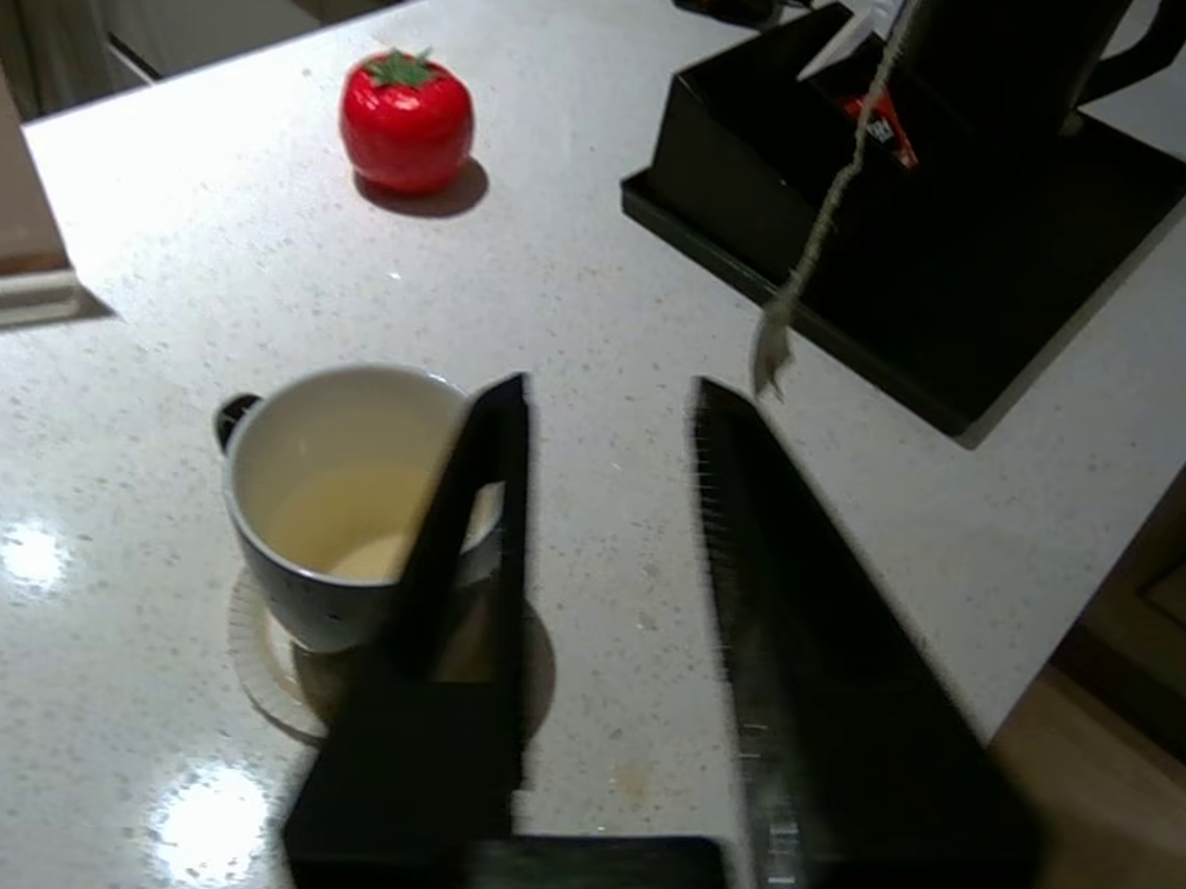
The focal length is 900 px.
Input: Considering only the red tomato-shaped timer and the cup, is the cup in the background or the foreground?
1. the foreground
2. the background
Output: 1.
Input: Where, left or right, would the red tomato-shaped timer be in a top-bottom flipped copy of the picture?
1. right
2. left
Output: 2.
